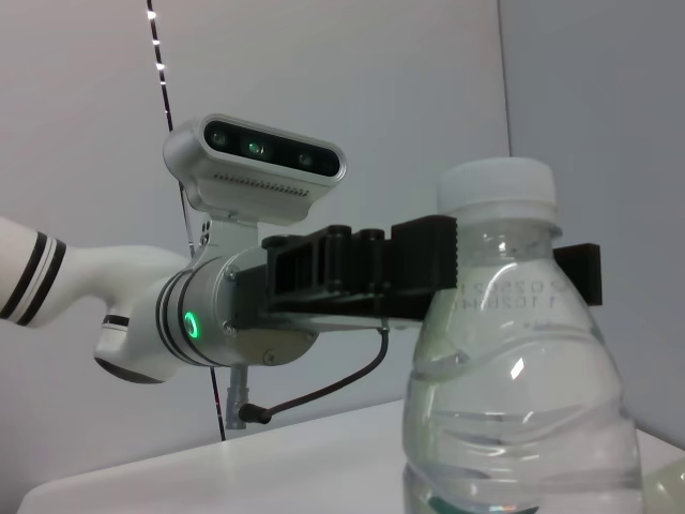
Relative to the camera, the surface at (613, 95) sits at a depth of 24.2 in.
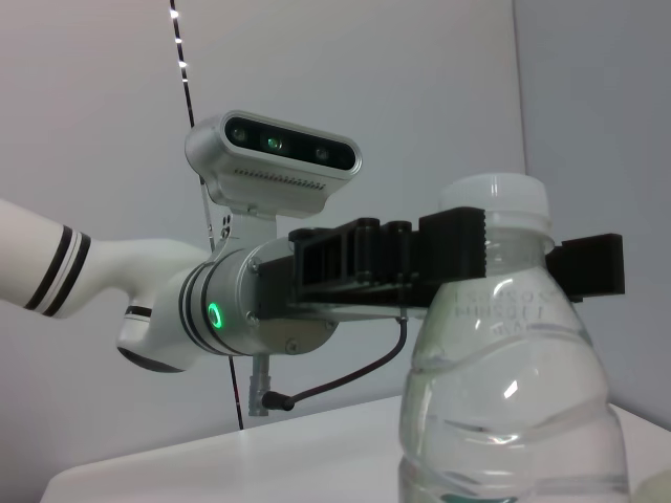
Relative to the camera, the surface at (142, 482) sits at a depth of 25.6 in.
